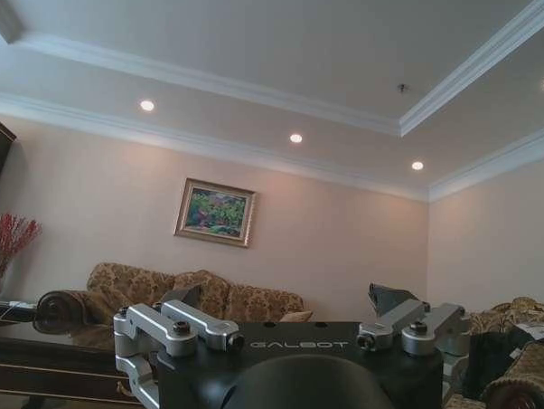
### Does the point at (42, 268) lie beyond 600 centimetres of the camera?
No.

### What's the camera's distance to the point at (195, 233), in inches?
About 144.1 inches.

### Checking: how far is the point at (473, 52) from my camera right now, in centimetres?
About 238.8 centimetres.

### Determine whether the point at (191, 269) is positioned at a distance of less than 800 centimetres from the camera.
Yes.

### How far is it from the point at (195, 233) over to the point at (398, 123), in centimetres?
About 227.0 centimetres.

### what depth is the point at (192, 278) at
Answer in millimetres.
About 3261 millimetres.

